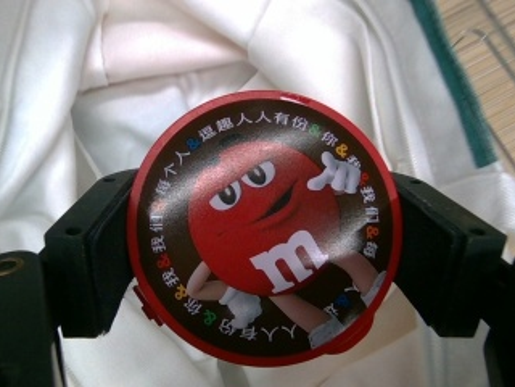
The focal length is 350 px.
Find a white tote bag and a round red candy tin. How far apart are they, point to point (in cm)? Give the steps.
White tote bag: pixel (73, 76), depth ≈ 19.0 cm
Round red candy tin: pixel (264, 210), depth ≈ 7.9 cm
Difference in the image plane ≈ 11.7 cm
Depth difference = 19.0 - 7.9 = 11.1 cm
Distance = sqrt(difference in the image plane^2 + depth difference^2) = sqrt(11.7^2 + 11.1^2) = 16.1 cm
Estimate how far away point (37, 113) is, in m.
0.178
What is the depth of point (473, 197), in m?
0.131
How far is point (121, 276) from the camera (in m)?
0.081
